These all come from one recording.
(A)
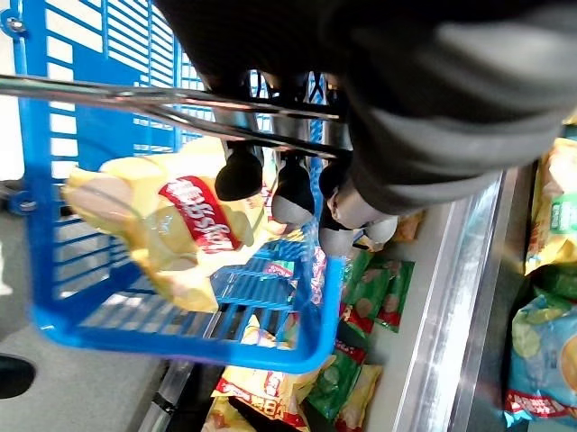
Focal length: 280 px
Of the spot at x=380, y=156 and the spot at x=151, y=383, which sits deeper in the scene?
The spot at x=151, y=383.
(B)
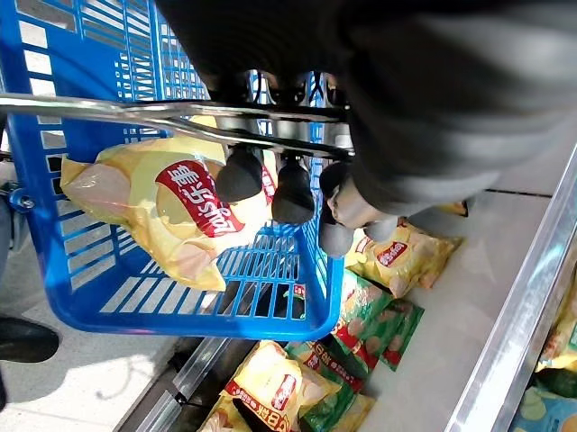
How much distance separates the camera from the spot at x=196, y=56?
80 mm.
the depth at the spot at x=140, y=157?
194 mm.
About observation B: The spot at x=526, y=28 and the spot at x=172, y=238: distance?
203 mm.
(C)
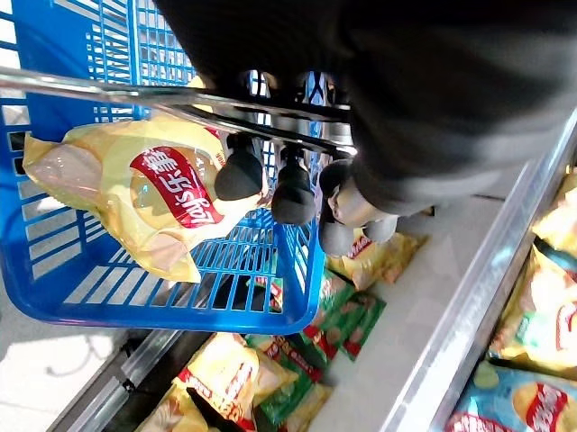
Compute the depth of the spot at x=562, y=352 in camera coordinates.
395 mm.
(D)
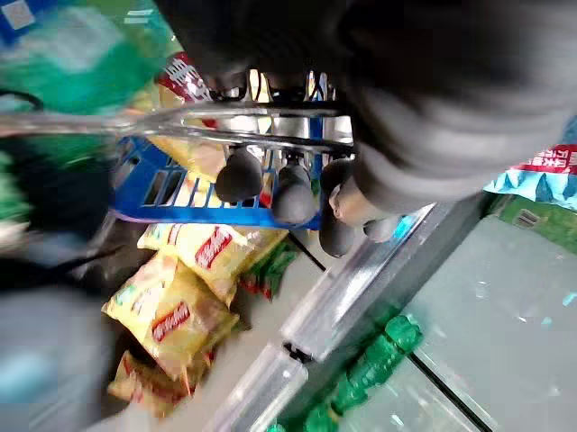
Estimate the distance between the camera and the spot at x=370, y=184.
72 mm.
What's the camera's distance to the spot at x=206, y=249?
573 mm.
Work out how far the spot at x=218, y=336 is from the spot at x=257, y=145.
575 mm.
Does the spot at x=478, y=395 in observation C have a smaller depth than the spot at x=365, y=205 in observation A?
No.
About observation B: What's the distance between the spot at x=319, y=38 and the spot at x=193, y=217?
159 mm.
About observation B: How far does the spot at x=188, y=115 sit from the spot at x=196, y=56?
31 mm.
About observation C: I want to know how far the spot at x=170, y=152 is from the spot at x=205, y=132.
32 mm.
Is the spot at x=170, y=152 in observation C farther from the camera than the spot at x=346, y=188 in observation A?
Yes.
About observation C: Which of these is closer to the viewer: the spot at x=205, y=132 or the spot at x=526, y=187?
The spot at x=205, y=132.
